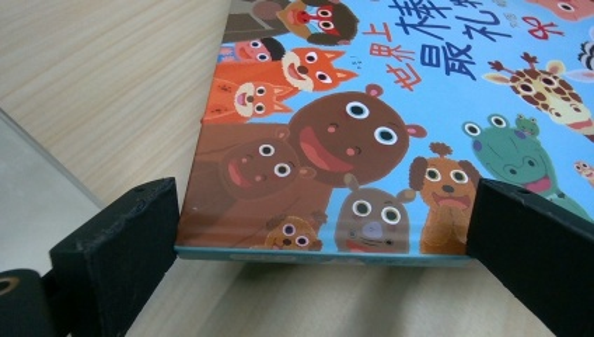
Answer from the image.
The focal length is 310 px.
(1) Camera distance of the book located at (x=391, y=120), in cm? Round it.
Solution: It's about 12 centimetres away.
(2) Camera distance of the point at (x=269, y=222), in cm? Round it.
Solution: It's about 9 centimetres away.
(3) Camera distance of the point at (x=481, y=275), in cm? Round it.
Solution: It's about 13 centimetres away.
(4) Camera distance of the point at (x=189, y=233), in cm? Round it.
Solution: It's about 9 centimetres away.
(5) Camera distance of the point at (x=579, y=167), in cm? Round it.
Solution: It's about 11 centimetres away.
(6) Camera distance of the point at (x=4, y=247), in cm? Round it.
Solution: It's about 12 centimetres away.
